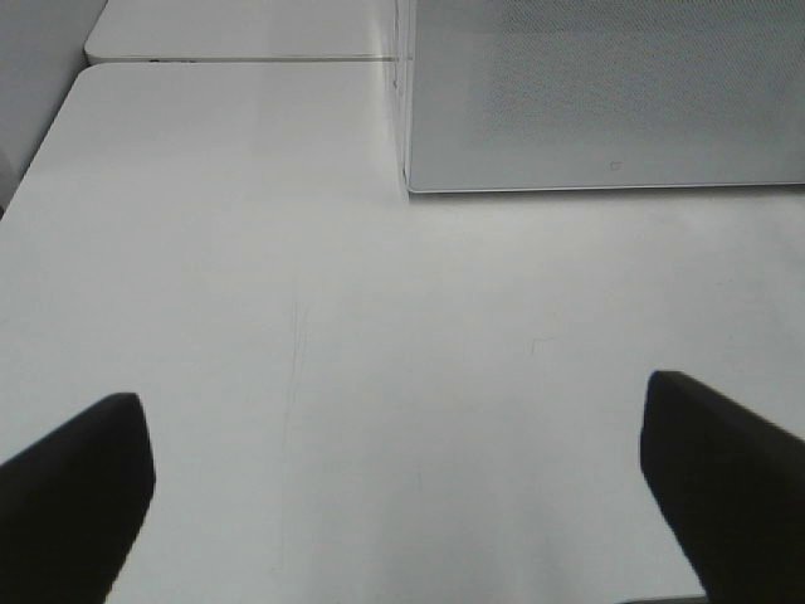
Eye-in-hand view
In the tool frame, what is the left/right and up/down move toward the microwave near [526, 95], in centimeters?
Right 10.2 cm and up 3.2 cm.
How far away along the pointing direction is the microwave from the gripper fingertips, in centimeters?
Roughly 39.0 cm.
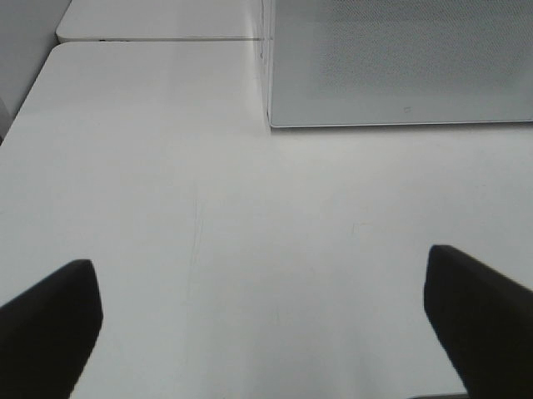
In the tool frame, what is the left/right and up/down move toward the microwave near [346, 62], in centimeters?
Right 10.0 cm and up 3.2 cm.
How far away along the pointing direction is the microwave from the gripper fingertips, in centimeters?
Roughly 39.0 cm.
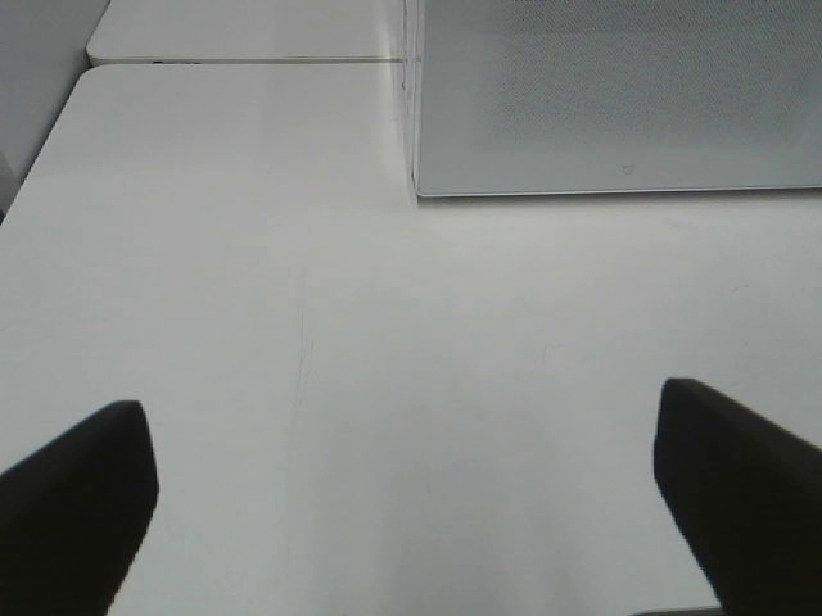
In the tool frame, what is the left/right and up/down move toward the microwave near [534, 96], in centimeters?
Right 10.0 cm and up 3.2 cm.
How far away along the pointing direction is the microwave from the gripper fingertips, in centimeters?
Roughly 39.0 cm.
